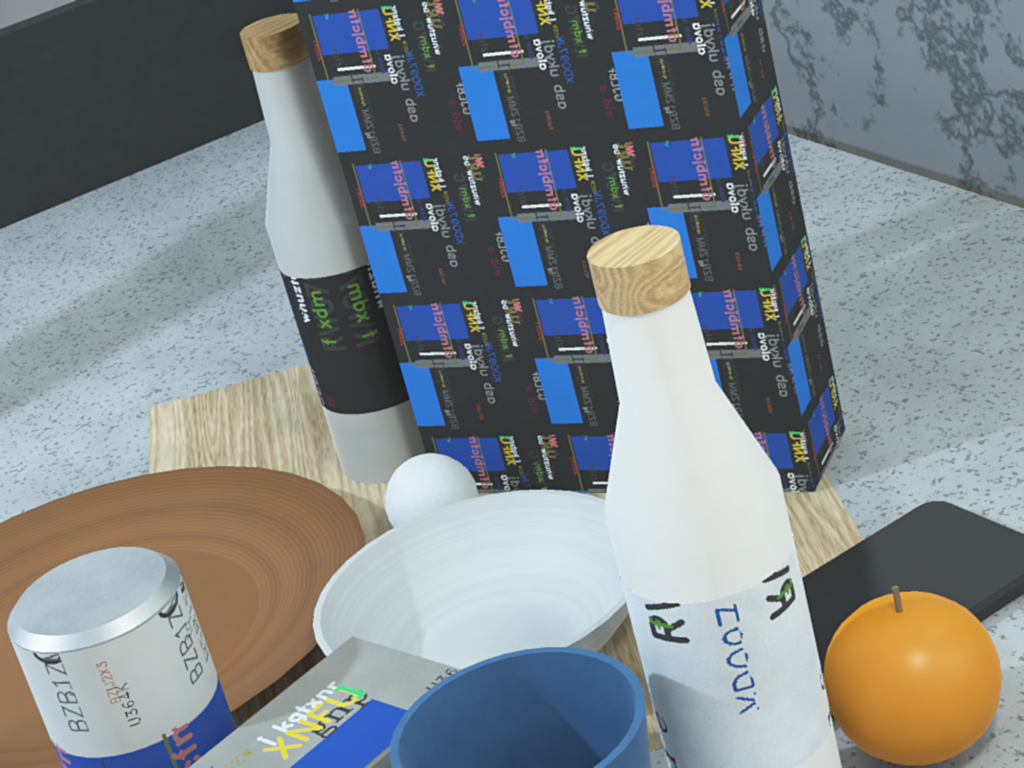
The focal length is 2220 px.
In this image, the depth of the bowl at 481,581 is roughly 97.7 cm.
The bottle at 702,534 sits 71.5 cm from the camera.
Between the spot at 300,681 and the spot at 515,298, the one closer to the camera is the spot at 300,681.
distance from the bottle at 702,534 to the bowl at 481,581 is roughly 27.5 cm
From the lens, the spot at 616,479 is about 72.9 cm away.
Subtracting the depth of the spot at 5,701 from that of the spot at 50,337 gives 38.4 cm.
